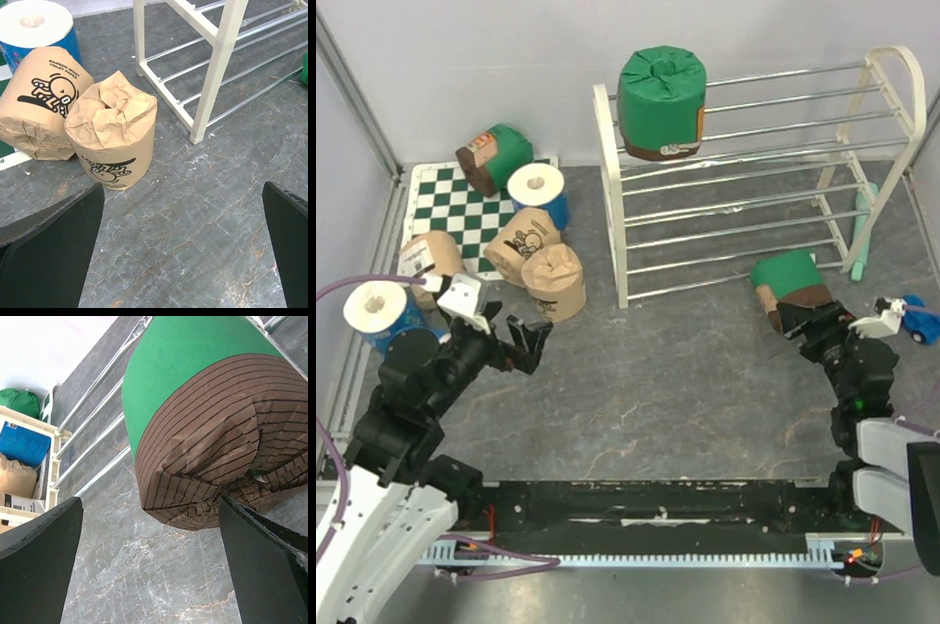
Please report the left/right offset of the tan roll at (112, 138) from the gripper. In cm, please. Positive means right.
-7.8

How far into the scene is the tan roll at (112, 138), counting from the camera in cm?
30.3

